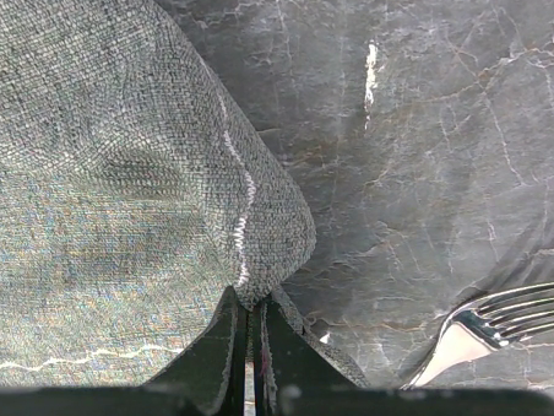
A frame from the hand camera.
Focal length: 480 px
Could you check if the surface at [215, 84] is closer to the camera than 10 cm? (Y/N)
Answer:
N
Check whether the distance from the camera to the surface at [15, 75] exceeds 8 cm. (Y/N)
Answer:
Y
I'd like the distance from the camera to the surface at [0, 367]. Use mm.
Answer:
206 mm
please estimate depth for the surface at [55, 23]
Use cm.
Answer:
14.0 cm
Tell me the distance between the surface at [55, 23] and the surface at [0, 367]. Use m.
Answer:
0.154 m
